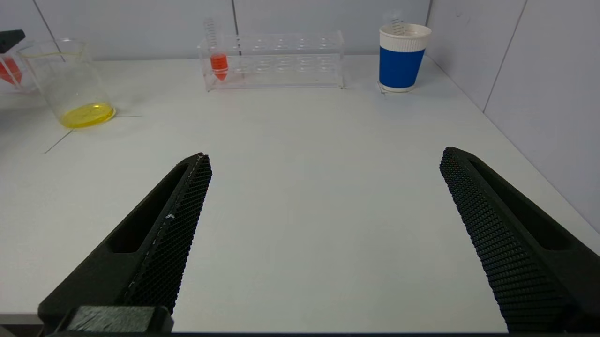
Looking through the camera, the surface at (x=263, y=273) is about 0.25 m away.
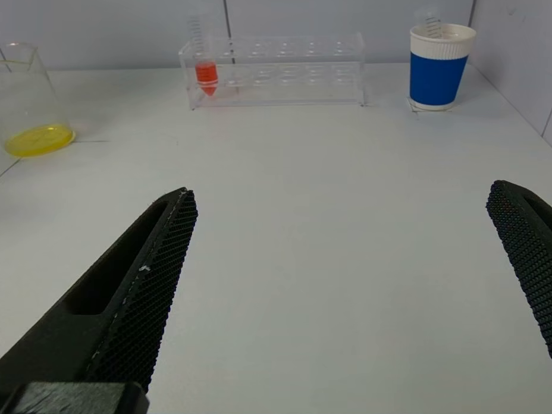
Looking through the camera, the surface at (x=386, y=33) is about 0.63 m away.
